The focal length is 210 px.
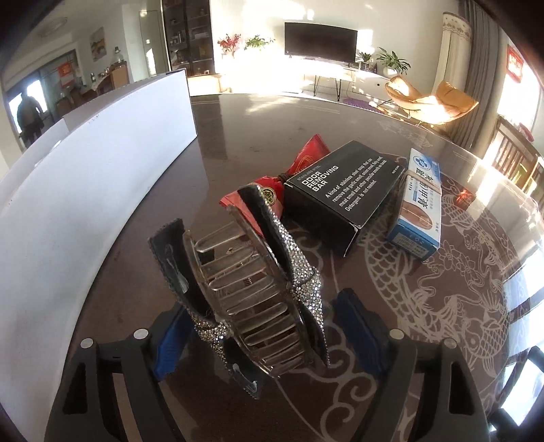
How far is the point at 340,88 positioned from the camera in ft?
6.439

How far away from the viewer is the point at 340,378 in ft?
0.300

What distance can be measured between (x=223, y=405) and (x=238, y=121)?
1.124ft

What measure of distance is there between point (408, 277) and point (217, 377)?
0.141 m

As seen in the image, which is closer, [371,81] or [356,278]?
[356,278]

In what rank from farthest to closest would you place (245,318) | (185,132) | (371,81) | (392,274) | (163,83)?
(371,81), (185,132), (163,83), (392,274), (245,318)

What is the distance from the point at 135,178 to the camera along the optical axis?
166 mm

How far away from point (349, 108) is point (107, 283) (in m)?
0.482

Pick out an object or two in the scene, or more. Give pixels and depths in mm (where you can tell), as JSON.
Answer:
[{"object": "black soap box", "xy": [343, 194], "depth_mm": 130}, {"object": "long white box", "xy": [85, 204]}, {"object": "red packet", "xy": [306, 160]}, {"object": "blue-and-white ointment carton", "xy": [420, 201], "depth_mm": 139}]

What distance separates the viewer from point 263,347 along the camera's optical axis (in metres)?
0.077

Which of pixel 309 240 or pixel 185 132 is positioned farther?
pixel 185 132

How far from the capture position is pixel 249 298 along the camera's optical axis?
74 mm

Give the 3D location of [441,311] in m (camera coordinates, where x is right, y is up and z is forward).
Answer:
(0.126, -0.054, 0.107)

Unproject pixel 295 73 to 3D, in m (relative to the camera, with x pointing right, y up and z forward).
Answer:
(0.348, 2.010, 2.013)

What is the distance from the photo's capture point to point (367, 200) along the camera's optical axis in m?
0.127

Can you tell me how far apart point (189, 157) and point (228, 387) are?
0.231m

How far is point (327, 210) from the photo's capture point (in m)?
0.124

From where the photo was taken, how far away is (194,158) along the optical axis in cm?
22.3
